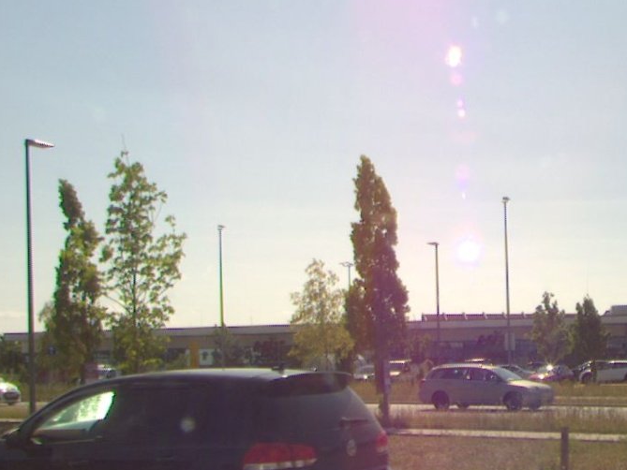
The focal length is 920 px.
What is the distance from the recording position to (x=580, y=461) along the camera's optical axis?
12.6m

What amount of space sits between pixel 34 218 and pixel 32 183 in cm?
90

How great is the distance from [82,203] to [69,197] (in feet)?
1.35

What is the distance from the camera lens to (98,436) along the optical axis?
709 cm

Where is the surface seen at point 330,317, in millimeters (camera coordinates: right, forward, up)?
(932, 49361, -4223)

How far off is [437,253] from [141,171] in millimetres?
28833

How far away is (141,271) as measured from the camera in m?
17.2

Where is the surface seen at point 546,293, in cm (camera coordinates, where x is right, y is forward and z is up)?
(1668, 6454, -386)

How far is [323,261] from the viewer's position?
51.3 meters

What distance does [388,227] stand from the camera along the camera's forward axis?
24169 mm

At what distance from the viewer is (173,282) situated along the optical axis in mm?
17631

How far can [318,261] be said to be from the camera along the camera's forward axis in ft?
167

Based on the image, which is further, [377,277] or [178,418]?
[377,277]

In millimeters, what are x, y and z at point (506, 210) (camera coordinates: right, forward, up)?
(10828, 51432, 1403)

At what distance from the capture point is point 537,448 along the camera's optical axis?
48.3 ft

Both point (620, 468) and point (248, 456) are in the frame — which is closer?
point (248, 456)

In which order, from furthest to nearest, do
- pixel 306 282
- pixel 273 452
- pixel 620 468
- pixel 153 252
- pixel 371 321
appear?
pixel 306 282, pixel 371 321, pixel 153 252, pixel 620 468, pixel 273 452

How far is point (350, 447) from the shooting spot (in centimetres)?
670

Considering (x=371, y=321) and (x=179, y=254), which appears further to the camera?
(x=371, y=321)

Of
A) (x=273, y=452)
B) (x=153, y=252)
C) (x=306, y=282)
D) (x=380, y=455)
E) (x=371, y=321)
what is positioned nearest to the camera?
(x=273, y=452)

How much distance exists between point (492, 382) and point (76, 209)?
46.5ft

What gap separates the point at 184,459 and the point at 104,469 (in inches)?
28.7

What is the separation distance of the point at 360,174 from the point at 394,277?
2.83 m
